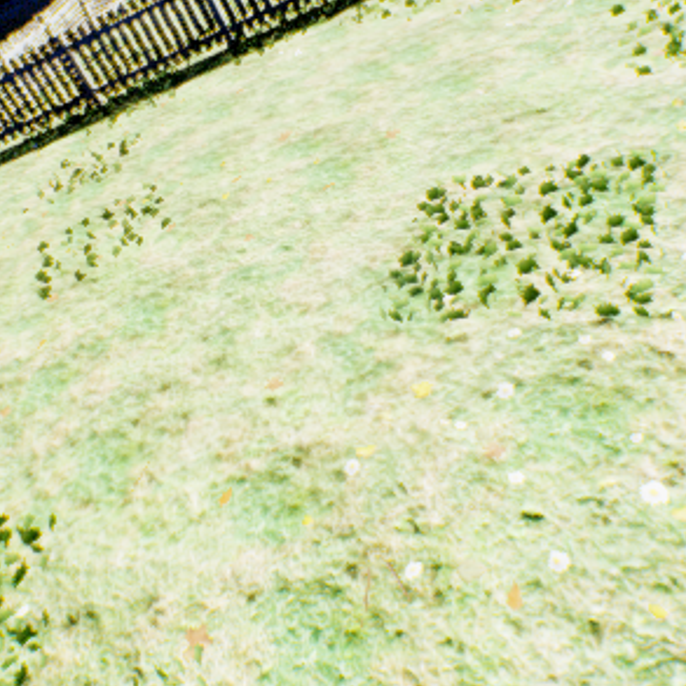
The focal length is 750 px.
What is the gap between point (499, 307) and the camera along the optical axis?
13.7 ft

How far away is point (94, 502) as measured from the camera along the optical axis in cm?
432

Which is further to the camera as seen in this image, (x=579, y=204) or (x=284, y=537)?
(x=579, y=204)

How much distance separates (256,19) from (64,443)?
8.14 m

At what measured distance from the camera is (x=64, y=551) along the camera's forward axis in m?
4.13

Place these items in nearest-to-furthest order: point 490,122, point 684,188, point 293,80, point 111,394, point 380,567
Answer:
point 380,567, point 684,188, point 111,394, point 490,122, point 293,80

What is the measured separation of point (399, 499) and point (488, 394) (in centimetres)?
67

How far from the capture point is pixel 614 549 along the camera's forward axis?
3009mm

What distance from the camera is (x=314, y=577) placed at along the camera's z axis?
3411 millimetres

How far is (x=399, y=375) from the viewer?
13.4ft

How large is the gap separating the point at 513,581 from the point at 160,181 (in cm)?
594

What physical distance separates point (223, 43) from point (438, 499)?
9.54 m

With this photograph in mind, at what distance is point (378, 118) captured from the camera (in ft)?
21.9

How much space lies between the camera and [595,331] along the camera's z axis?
3.79 m

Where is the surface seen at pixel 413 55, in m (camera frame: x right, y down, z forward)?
(0.72, -3.01, 7.49)

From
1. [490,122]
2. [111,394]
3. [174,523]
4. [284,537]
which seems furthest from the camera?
[490,122]

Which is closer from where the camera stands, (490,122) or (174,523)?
(174,523)

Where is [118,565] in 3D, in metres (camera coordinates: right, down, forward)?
(-1.14, 1.07, 3.90)

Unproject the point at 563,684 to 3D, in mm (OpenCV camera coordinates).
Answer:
(681, 1055, 2760)

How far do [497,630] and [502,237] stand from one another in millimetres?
2328

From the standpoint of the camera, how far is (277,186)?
645cm

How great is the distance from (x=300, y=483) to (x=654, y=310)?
187 cm

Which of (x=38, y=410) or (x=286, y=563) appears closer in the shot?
(x=286, y=563)
